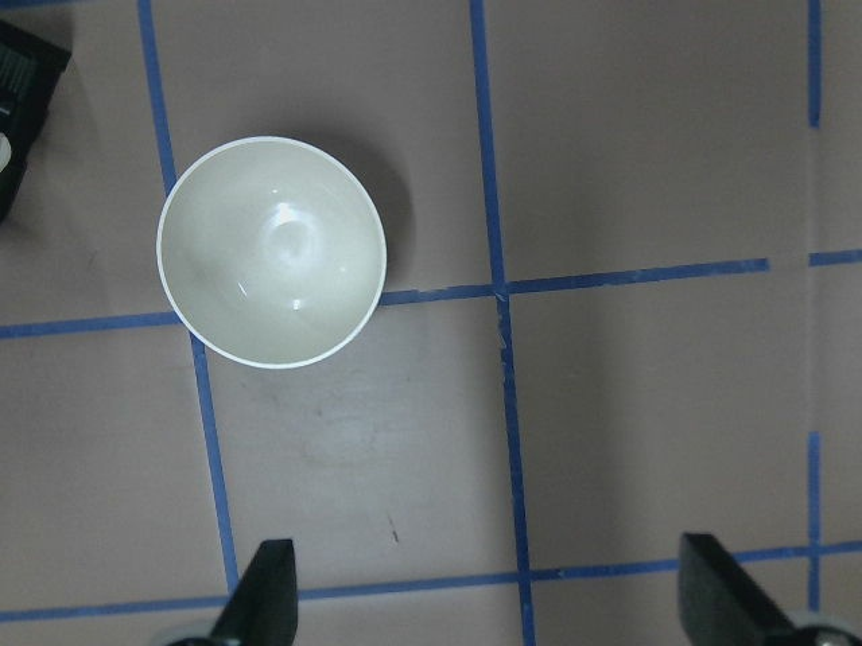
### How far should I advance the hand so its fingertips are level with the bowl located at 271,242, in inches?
About 12.8 inches, forward only.

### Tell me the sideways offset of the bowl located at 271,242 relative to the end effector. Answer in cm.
Just about 13.9 centimeters left.

